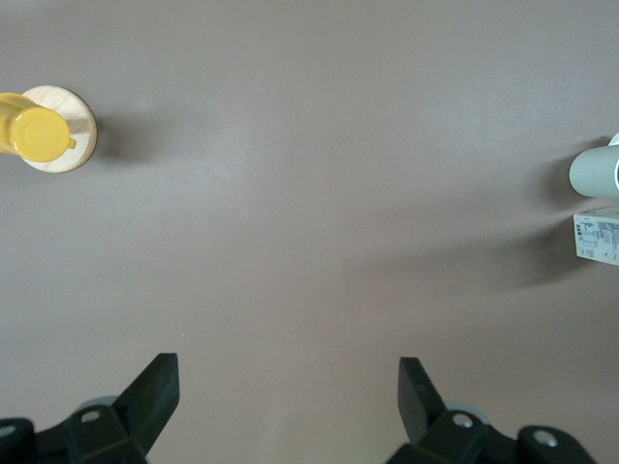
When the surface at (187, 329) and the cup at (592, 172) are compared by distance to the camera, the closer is the cup at (592, 172).
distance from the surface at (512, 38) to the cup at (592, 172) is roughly 9 inches
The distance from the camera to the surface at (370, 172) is 23 inches.
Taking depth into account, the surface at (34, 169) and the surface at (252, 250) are 15 inches apart.
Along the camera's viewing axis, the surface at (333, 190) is 24 inches out.
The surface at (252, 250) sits 24 inches from the camera.
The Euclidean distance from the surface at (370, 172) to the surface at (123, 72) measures 16 inches.
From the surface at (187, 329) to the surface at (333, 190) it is 13 inches.
